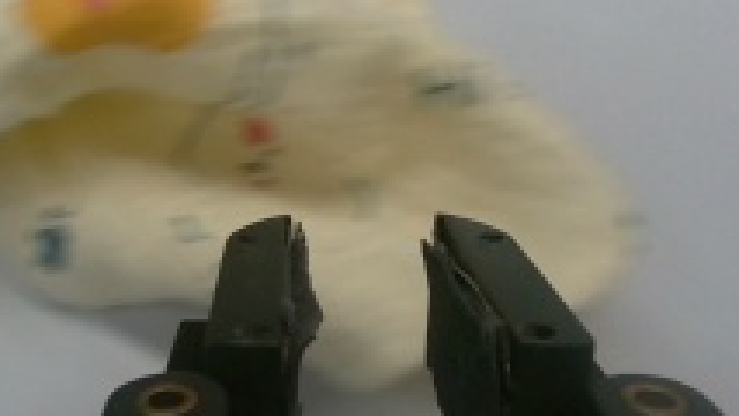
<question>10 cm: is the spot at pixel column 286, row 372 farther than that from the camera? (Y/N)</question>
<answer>N</answer>
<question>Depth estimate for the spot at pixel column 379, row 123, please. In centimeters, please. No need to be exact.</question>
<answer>16 cm</answer>
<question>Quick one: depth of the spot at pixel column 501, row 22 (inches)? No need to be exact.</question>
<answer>9 in</answer>
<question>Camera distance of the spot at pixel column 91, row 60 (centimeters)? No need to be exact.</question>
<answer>16 cm</answer>
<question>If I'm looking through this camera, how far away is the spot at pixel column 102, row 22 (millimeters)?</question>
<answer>151 mm</answer>
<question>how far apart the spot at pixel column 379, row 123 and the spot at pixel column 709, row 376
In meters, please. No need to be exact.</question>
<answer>0.09 m</answer>
